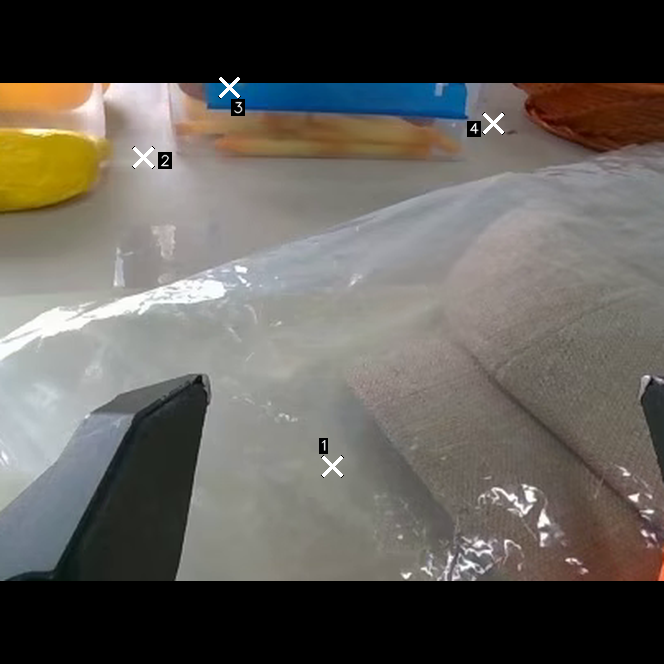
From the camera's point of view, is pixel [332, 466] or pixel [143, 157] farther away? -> pixel [143, 157]
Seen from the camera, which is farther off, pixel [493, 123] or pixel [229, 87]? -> pixel [493, 123]
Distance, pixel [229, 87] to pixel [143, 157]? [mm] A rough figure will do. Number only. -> 65
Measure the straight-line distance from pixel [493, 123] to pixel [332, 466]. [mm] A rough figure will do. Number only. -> 407
